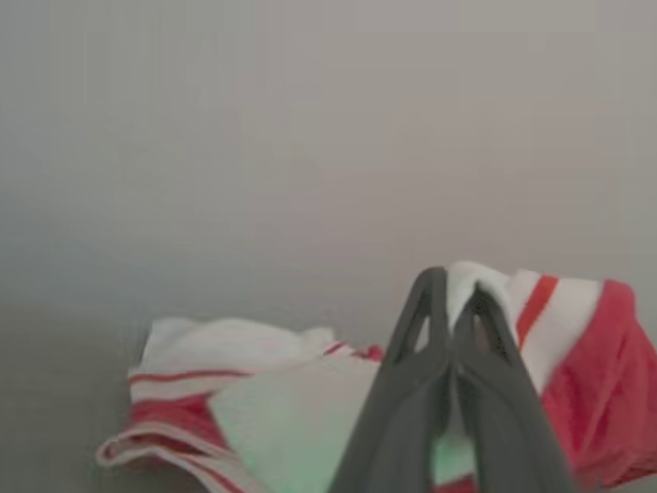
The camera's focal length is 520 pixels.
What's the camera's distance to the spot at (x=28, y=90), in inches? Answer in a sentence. From where the picture was taken, the spot at (x=28, y=90) is about 14.8 in away.
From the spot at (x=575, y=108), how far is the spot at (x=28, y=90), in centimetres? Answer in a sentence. distance from the spot at (x=575, y=108) to the spot at (x=28, y=90) is roughly 38.8 cm
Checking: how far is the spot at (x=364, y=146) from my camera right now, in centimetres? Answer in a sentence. The estimated depth of the spot at (x=364, y=146) from the camera is 41.2 cm.
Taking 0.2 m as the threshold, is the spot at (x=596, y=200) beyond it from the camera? yes
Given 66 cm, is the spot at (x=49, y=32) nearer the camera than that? yes
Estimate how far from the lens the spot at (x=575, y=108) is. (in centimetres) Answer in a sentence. The estimated depth of the spot at (x=575, y=108) from the camera is 39.3 cm.
